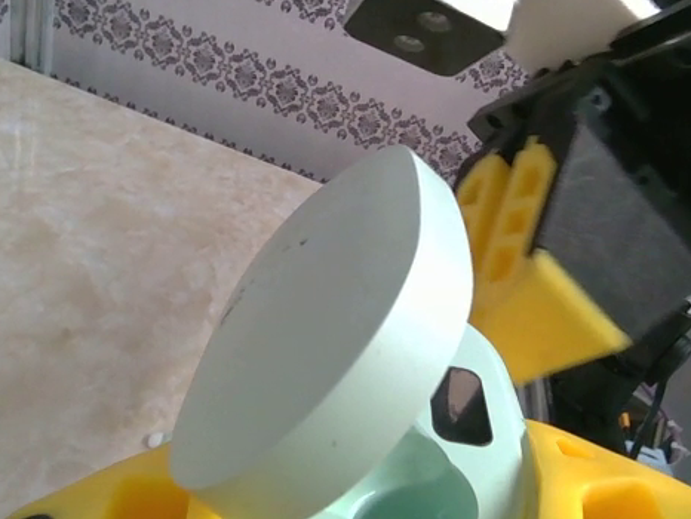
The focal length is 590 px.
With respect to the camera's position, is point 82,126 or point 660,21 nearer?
point 660,21

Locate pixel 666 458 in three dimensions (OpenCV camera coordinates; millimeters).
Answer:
(303, 188, 534)

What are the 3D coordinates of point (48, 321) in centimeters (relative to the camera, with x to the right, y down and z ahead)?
(-22.1, 4.6, 44.5)

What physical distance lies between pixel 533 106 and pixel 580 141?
0.042 meters

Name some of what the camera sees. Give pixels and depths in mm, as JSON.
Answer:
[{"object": "pale green charging case", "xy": [435, 498], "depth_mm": 75}]

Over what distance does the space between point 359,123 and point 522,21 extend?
62.6 centimetres

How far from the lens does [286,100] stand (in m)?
0.791

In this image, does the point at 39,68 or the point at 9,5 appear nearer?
the point at 9,5

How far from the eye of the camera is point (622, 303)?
0.463 ft

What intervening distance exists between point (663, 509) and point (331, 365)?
45 millimetres

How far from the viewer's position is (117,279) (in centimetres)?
50.4

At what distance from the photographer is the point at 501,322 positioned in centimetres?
14.5

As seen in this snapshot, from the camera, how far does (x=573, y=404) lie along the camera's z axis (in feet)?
1.726

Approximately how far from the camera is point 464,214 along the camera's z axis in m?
0.180

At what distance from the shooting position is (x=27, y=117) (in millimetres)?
665

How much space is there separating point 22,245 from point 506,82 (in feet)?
1.840

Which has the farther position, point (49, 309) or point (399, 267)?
point (49, 309)

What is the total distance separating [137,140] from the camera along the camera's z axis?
70.3 cm
